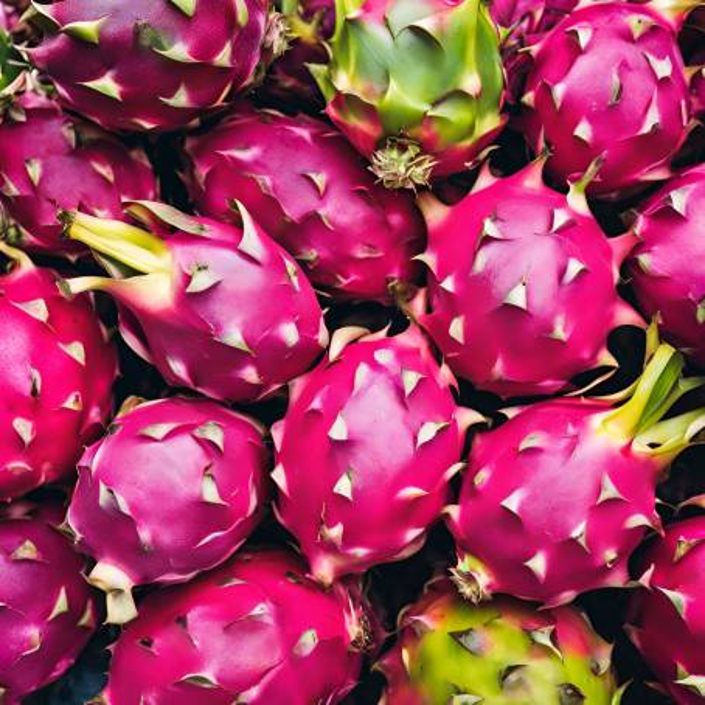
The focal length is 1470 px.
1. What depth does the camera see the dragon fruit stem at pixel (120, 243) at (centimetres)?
68.0
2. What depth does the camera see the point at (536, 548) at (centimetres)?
67.0
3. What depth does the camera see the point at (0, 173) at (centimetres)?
74.3
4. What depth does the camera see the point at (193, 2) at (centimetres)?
68.6
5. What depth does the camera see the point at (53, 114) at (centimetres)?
74.7
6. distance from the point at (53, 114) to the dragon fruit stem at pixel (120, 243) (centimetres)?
10.7
